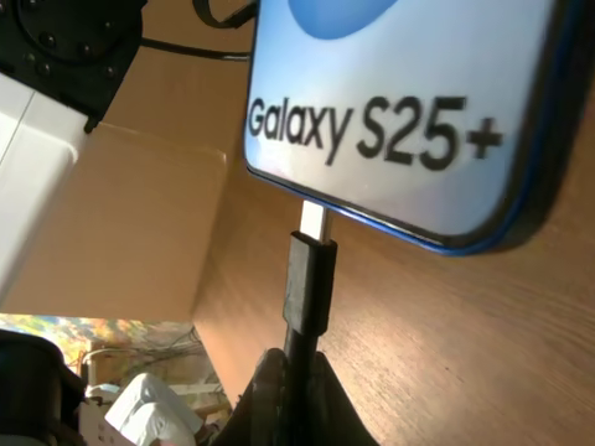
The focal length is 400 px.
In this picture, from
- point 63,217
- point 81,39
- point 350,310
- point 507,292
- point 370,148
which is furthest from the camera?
point 63,217

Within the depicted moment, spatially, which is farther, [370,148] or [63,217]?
[63,217]

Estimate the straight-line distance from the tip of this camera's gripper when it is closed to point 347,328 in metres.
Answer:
0.387

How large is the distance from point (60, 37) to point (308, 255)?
0.155 meters

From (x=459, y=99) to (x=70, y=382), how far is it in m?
0.351

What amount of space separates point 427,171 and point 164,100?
81.3 cm

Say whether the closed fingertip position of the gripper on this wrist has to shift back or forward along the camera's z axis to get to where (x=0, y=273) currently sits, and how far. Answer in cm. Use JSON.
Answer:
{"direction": "forward", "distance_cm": 11.3}

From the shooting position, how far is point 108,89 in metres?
0.187

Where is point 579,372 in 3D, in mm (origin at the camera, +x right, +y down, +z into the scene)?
(187, 99, 262)

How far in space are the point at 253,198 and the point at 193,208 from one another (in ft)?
0.613

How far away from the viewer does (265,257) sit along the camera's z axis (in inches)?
26.39

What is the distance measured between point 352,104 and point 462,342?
328 mm

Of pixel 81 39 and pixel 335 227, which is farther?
pixel 335 227

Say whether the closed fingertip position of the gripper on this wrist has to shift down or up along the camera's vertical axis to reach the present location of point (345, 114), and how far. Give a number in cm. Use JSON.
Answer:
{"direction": "up", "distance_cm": 5.2}

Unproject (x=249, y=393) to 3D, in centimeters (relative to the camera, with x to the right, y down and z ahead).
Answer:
(-0.8, 3.0, 7.0)

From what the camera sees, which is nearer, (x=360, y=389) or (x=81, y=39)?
(x=81, y=39)

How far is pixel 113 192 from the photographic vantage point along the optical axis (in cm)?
79.6

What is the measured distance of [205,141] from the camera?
2.746 feet

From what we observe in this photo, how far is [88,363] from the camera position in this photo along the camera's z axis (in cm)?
249.8

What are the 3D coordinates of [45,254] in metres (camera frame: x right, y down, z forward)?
(-0.491, 0.062, 0.784)

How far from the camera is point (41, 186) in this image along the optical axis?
0.196 m

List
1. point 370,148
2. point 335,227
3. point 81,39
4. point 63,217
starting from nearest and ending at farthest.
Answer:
point 370,148
point 81,39
point 335,227
point 63,217

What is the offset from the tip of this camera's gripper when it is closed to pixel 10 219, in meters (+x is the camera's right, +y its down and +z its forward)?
(-0.142, -0.036, 0.103)

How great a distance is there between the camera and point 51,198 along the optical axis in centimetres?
20.3

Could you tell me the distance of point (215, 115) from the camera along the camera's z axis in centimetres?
83.0

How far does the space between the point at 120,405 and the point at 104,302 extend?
112.8 cm

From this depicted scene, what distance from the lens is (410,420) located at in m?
0.372
